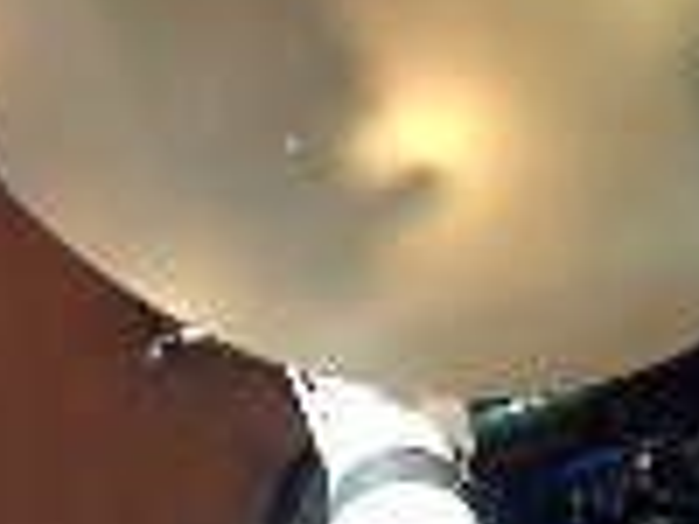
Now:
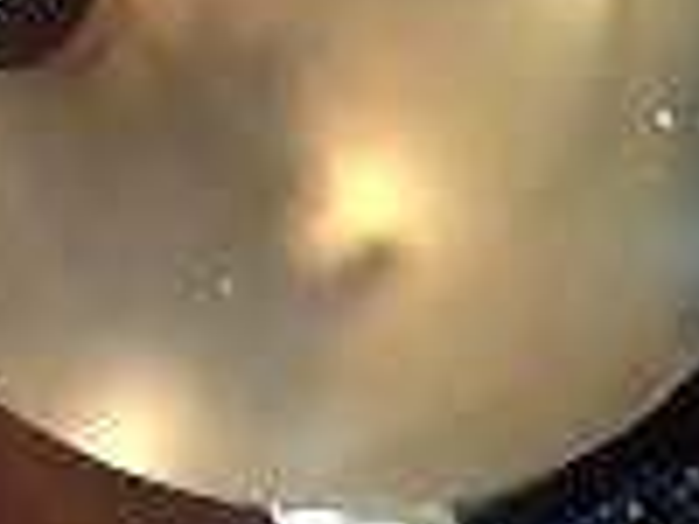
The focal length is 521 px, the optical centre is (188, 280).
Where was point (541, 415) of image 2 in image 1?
[575, 331]
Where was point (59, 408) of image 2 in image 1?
[114, 244]
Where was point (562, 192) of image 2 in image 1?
[626, 112]
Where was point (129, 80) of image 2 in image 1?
out of view
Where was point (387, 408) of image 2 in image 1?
[429, 293]
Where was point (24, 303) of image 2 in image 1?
[90, 144]
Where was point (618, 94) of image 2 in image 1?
[690, 32]
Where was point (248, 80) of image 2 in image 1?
out of view
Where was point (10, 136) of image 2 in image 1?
out of view
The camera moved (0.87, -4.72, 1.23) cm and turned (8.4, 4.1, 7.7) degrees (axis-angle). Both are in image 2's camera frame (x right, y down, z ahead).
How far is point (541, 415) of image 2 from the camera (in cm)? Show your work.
Same point in image 1: (575, 331)
Lens distortion: too large to triangulate
Estimated depth ≈ 31.5 cm
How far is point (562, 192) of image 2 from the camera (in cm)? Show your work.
Same point in image 1: (626, 112)
Lens distortion: too large to triangulate
Estimated depth ≈ 29.2 cm
